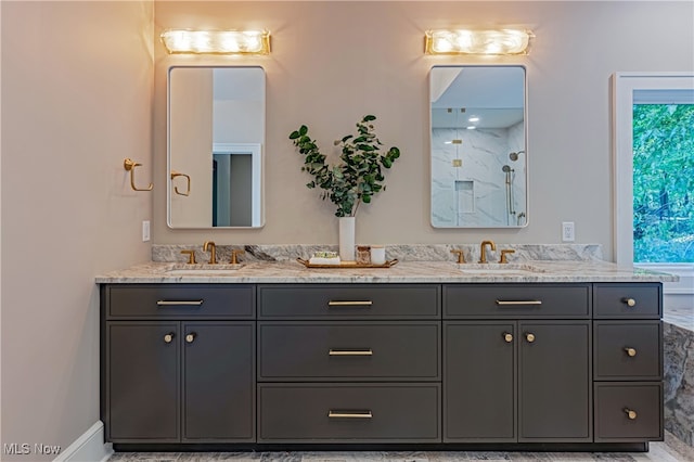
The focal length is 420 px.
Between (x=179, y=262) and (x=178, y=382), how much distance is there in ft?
2.54

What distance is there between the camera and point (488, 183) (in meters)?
2.47

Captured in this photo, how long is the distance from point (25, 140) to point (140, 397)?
1152mm

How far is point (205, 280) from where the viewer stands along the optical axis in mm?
1863

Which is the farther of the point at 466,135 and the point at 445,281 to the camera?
the point at 466,135

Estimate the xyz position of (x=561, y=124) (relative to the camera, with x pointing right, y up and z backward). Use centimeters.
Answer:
(125, 62, -248)

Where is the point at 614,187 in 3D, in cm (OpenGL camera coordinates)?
(156, 26, -247)

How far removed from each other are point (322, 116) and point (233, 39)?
664 millimetres

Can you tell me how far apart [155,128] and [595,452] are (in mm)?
2847

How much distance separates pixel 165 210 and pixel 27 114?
3.55ft

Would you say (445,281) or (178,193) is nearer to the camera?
(445,281)

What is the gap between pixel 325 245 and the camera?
2.49 metres

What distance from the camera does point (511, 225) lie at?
2469 millimetres

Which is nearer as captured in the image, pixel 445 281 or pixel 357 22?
pixel 445 281

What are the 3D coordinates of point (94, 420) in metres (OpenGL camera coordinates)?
(-1.10, -0.83, -1.85)

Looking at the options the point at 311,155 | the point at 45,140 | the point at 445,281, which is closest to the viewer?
the point at 45,140

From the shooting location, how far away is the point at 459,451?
1.98m

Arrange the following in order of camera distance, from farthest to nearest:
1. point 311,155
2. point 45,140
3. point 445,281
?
1. point 311,155
2. point 445,281
3. point 45,140

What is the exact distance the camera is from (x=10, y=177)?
4.49 ft

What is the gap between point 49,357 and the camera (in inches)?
61.7

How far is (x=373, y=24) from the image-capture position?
249 centimetres

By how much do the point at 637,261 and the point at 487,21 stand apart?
1705 millimetres

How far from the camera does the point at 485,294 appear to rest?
74.2 inches
